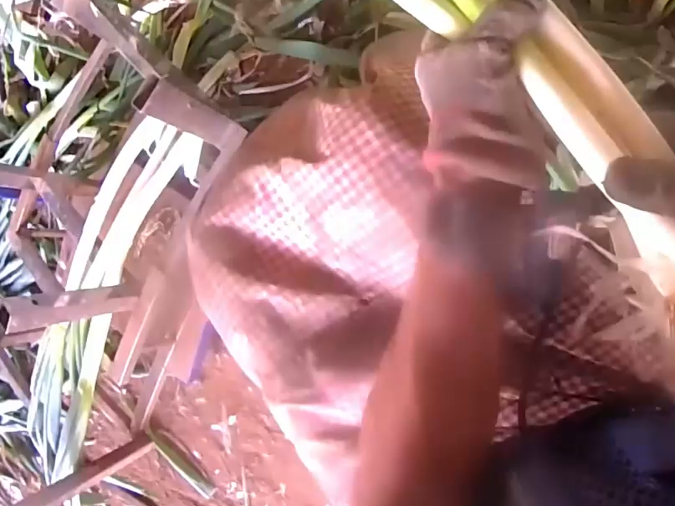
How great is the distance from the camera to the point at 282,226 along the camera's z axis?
1.369 feet

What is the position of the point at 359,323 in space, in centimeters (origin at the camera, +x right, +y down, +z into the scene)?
(1.6, 5.5, 40.3)

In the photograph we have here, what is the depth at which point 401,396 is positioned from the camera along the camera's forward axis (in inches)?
11.04

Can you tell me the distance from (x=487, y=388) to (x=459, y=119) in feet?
0.50

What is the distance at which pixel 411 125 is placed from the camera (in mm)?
352

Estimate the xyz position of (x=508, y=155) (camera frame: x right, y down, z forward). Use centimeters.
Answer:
(9.4, -5.5, 26.9)

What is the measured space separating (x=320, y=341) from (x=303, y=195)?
11.4 cm

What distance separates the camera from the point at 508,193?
0.892 ft

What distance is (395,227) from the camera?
0.36 m

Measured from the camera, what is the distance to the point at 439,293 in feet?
0.90

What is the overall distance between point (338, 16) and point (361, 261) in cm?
60.4

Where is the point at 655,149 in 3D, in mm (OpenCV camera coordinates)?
(167, -55, 230)

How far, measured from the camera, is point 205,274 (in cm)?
43.9

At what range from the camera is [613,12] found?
69.5 centimetres

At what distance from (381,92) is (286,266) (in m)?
0.16

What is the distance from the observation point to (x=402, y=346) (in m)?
0.29
